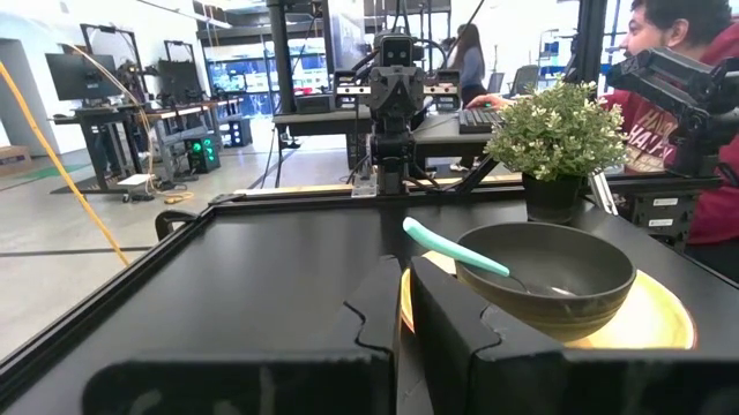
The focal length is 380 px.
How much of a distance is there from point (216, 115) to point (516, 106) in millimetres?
5289

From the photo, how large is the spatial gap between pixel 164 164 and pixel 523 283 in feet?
15.80

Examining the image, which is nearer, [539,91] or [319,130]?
[539,91]

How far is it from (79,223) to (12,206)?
1.38m

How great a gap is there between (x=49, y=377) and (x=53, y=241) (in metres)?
3.51

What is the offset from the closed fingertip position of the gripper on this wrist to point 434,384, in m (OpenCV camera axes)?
(0.004, 0.020, -0.027)

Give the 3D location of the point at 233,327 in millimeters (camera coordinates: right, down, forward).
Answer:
(-151, 127, 405)

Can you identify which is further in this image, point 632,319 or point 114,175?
point 114,175

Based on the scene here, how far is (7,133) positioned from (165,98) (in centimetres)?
234.9

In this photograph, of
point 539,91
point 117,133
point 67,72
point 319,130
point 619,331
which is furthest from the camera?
point 117,133

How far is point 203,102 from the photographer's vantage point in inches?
192.52

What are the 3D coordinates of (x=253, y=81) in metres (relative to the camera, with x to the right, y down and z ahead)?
(-1.635, -1.787, 5.111)

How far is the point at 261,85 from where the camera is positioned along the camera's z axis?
5139 mm

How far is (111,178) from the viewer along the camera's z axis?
13.895ft

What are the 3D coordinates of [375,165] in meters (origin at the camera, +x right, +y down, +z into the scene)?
(0.007, -0.090, 0.738)

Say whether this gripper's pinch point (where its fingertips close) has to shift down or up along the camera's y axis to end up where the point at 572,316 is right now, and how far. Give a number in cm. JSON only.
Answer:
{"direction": "down", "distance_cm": 5.7}

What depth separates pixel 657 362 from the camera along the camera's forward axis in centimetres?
3.6

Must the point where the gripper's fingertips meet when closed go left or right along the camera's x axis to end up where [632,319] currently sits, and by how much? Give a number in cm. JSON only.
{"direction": "right", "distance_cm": 23.0}

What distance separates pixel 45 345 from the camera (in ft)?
1.25

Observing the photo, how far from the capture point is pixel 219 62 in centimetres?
501.5

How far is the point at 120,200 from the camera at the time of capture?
13.293 feet

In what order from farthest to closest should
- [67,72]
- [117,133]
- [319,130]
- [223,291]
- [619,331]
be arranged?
[117,133] → [67,72] → [319,130] → [223,291] → [619,331]

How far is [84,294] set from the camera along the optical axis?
7.158ft

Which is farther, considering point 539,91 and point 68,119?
point 68,119

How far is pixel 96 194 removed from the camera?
424.4 cm

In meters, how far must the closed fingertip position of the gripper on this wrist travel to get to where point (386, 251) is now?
0.44

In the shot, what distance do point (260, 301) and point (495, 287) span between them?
0.29 m
